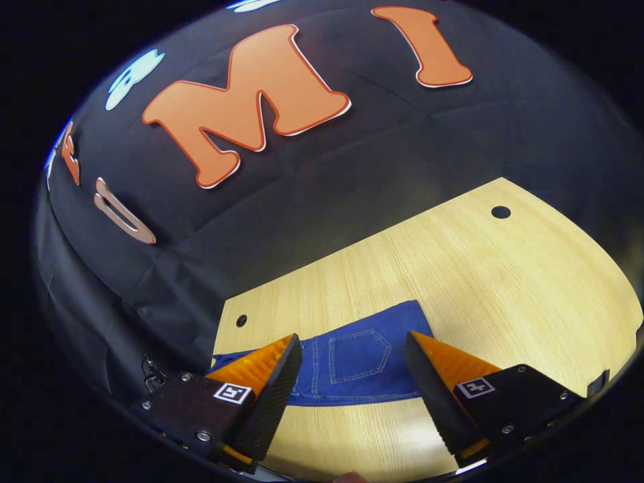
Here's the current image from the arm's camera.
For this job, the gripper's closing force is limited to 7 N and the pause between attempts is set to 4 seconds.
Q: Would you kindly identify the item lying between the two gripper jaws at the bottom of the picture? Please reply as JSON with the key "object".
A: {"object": "folded blue jeans"}
Q: Ranking pixel (300, 229) and pixel (278, 105) by distance from the camera, which comes out farther?
A: pixel (300, 229)
Q: Length of the straight line joining pixel (380, 343) and pixel (332, 333) in cm?
A: 10.4
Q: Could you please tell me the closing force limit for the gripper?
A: The gripper's closing force is limited to 7 N.
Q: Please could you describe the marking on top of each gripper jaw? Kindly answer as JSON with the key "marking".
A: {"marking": "black-and-white square tag"}
Q: So how far is the table at (484, 282) from the jeans at (357, 359) in cm?
A: 28.7
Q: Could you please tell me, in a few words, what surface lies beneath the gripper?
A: A light wooden tabletop
Q: Estimate depth: the jeans at (357, 359). Give it in cm.
A: 32.1
